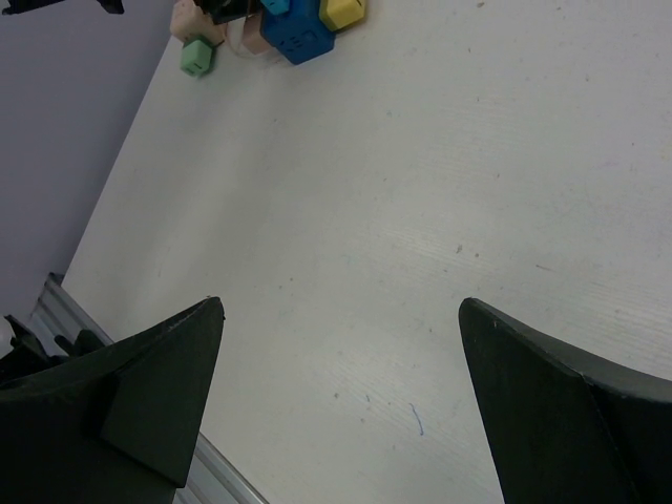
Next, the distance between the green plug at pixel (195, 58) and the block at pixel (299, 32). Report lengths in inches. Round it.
8 in

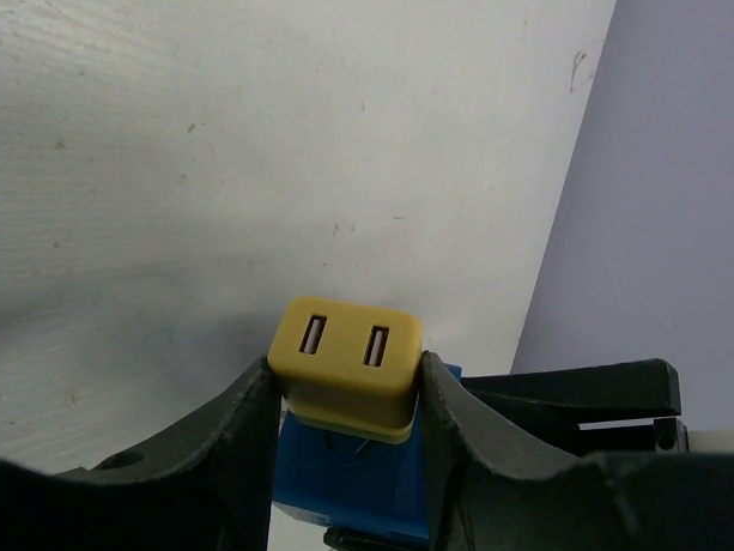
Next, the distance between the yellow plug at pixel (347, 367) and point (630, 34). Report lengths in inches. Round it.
27 in

